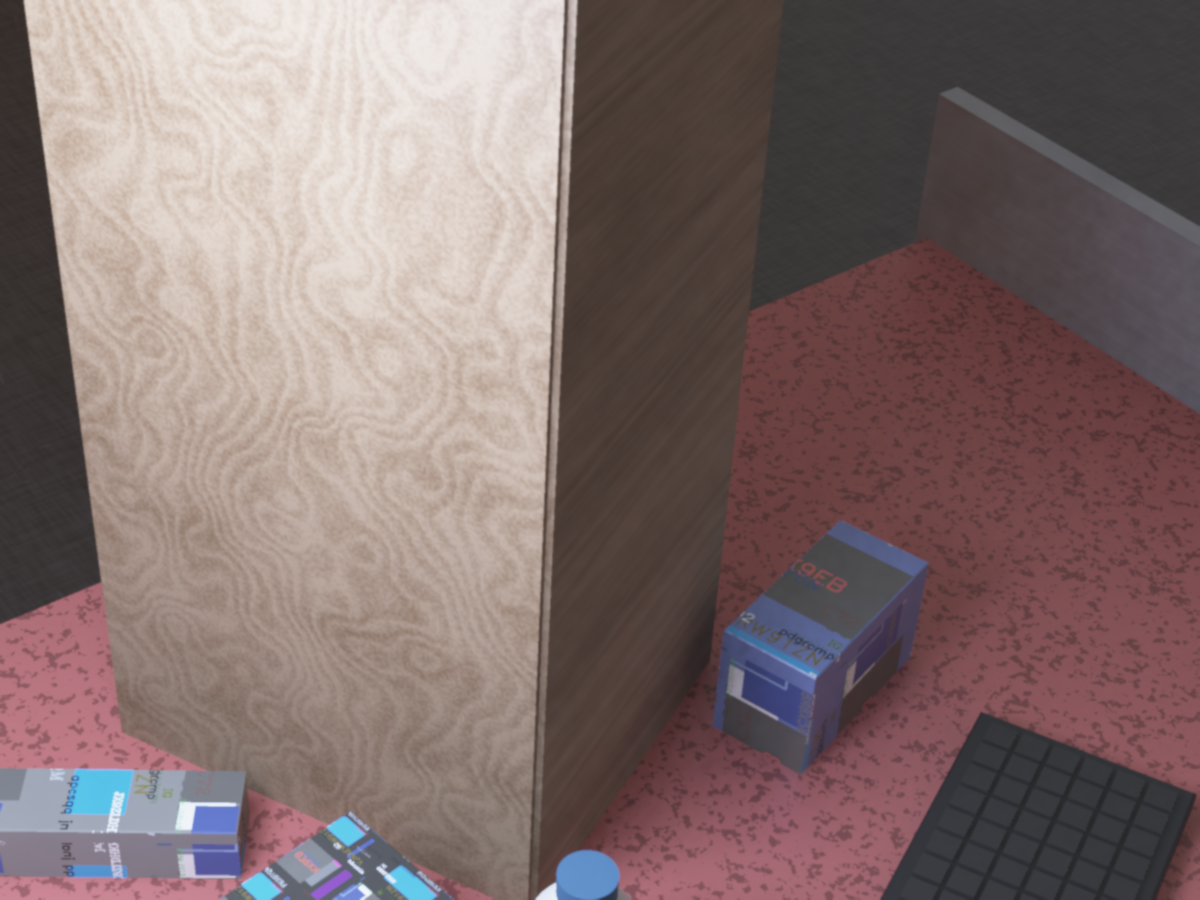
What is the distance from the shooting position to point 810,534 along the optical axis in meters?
1.378

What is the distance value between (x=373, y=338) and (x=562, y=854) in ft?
1.117

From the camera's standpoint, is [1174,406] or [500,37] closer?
[500,37]

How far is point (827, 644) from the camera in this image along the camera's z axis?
118.3 centimetres

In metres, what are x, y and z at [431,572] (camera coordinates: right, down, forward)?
(-0.081, 0.059, 1.008)

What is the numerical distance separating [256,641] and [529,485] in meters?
0.233

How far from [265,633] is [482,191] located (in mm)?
333

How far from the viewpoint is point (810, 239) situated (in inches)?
110.41

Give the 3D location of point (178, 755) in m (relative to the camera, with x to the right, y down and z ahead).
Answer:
(-0.240, 0.174, 1.197)

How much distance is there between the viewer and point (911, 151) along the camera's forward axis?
3.000 metres

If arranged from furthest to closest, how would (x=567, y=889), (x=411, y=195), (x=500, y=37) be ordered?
(x=567, y=889), (x=411, y=195), (x=500, y=37)

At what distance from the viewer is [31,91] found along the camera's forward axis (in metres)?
3.015

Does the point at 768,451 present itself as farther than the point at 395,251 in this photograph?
Yes

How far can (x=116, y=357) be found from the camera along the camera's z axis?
103.0 cm

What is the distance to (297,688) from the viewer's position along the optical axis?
1109 millimetres

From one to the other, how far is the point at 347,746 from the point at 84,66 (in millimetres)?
387

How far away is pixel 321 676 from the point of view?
1093mm
